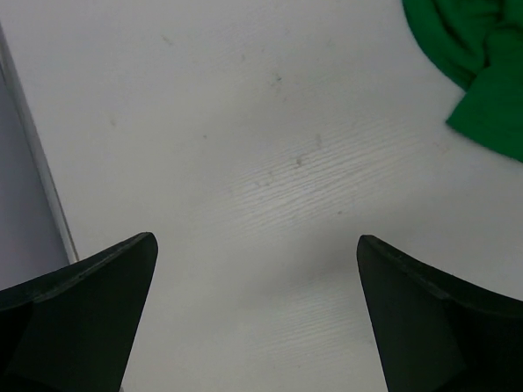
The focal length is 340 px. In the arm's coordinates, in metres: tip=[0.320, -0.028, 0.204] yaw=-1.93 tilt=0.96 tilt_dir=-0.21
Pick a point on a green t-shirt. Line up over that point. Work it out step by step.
Green t-shirt: pixel (496, 73)
Going straight down, the gripper lands at: (305, 230)
Gap right in the picture ≈ 0.166 m
Gap up in the picture ≈ 0.134 m
Picture right, in the arm's axes = (cos(yaw), sin(yaw)) = (cos(-1.93), sin(-1.93)) = (-0.352, -0.936)
Picture up, in the arm's axes = (-sin(yaw), cos(yaw)) = (0.936, -0.352)
Move = gap right × picture right + gap up × picture up = 0.166 × (-0.352, -0.936) + 0.134 × (0.936, -0.352) = (0.067, -0.203) m
New position = tip + move = (0.320, -0.028) + (0.067, -0.203) = (0.387, -0.231) m
Distance to move = √(0.067² + (-0.203)²) = 0.214 m
Lined up before the move (within 0.02 m)? 0.214 ≥ 0.02, so no
